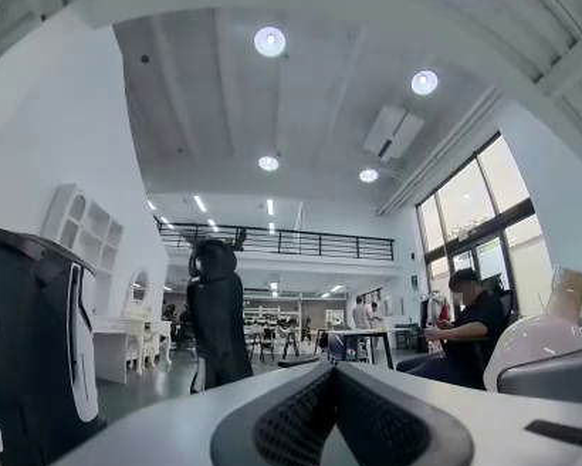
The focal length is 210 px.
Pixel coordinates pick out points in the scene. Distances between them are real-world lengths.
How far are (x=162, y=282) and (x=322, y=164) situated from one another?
541.6 centimetres

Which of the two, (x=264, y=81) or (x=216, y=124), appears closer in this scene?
(x=264, y=81)

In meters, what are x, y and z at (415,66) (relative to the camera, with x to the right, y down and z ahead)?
(2.494, -3.785, 3.644)

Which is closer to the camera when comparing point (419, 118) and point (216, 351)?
point (216, 351)

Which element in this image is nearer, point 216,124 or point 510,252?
point 510,252

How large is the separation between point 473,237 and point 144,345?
6615mm

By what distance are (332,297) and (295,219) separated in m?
2.95

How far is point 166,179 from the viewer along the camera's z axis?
657.8 centimetres

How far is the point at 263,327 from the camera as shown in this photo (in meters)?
5.78

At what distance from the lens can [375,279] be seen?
257.79 inches

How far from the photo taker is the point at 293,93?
491.5 centimetres

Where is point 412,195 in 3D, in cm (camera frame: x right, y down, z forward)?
(371.1, -126.3, 598.5)

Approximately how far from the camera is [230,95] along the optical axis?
5071 millimetres

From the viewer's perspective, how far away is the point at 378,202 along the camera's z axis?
7.19 m

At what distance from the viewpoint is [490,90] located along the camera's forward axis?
278.1 cm

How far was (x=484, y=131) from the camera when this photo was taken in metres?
3.42

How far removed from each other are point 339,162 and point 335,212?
1.65m

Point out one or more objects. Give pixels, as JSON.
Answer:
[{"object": "bottle", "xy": [535, 336]}]
